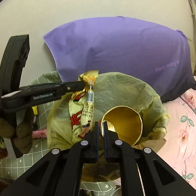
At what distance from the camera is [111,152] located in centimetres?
6.8

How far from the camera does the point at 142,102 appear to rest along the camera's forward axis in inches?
6.64

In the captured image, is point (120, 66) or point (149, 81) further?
point (149, 81)

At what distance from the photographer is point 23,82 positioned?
1.174 ft

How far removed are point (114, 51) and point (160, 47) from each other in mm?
294

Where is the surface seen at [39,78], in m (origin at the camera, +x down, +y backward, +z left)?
(-0.091, -0.366, 0.275)

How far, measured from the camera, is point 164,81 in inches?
17.31

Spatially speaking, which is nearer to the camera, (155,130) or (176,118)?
(155,130)

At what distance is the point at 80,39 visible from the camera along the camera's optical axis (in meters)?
0.28

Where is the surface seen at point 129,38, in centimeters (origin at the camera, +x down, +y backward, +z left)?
(-24.0, -30.2, -12.6)

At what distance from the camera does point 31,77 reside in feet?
1.20

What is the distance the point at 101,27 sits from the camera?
0.28 meters

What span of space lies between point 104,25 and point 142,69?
0.26 metres

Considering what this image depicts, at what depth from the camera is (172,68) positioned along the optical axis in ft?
1.41

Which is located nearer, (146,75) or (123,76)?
(123,76)

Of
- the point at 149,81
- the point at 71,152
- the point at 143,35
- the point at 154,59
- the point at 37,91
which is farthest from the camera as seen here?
the point at 149,81

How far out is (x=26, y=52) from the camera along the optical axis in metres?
0.10

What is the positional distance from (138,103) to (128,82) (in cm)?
5.2

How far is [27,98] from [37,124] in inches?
11.79

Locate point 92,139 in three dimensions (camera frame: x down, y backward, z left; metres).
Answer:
(0.041, -0.086, 0.006)

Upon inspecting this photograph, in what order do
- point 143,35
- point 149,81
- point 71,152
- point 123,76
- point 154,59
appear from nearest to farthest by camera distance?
point 71,152 < point 123,76 < point 143,35 < point 154,59 < point 149,81

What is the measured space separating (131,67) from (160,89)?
0.25 m

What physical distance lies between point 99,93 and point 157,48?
1.345 ft
